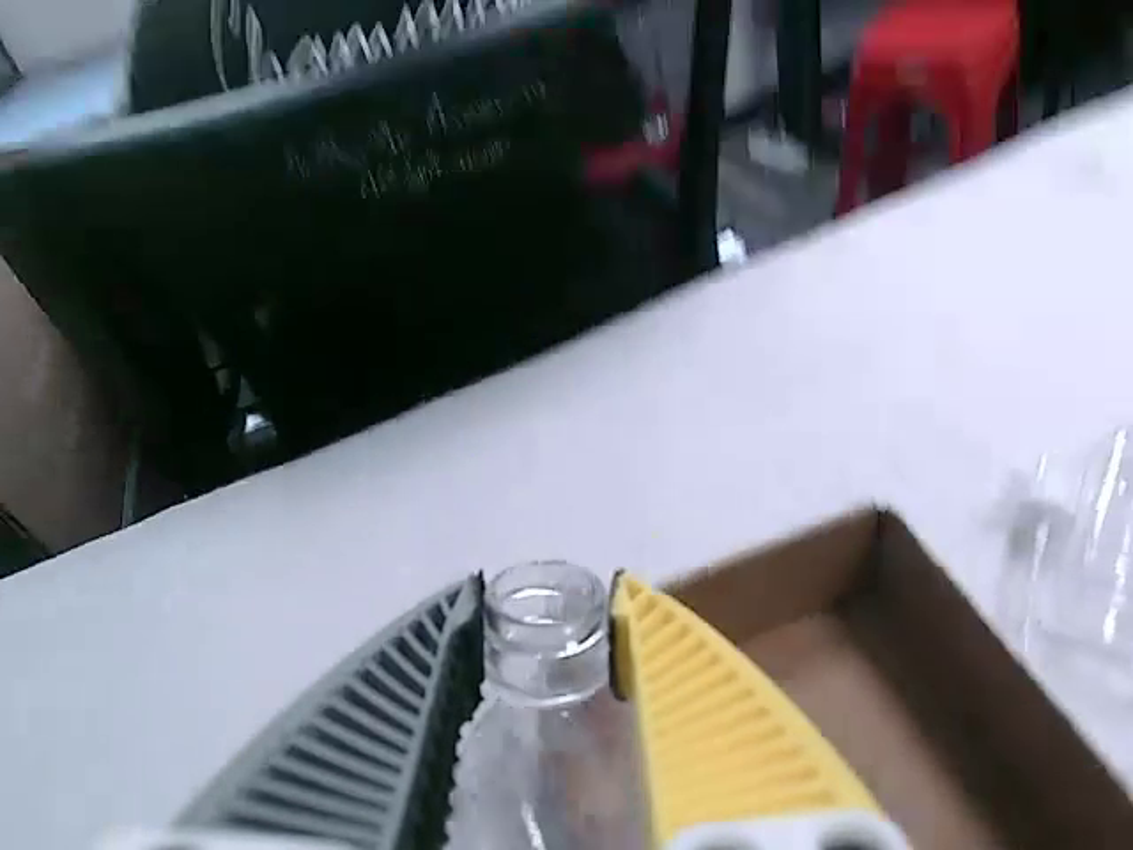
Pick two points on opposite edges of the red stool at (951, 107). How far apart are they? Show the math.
Actual span ≈ 33.2 cm
Edges: (849, 105), (1017, 109)
Span in the image = √((1017 − 849)² + (109 − 105)²) = 168 px
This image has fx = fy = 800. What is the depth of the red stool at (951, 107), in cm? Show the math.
Depth = focal length × actual span / span in the image = 800 × 33.2 / 168 = 158.1 cm
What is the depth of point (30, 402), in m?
1.126
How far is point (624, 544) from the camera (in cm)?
41.4
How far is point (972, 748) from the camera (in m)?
0.302
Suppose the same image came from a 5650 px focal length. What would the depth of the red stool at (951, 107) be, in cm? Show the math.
Depth = focal length × actual span / span in the image = 5650 × 33.2 / 168 = 1116.5 cm
